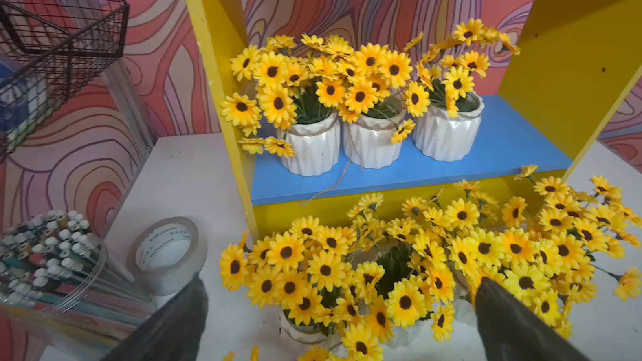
How far off are the gripper fingertips from the twine-tied sunflower pot at pixel (314,140)? [meters] Roughly is fine. Just the number.
Answer: 0.26
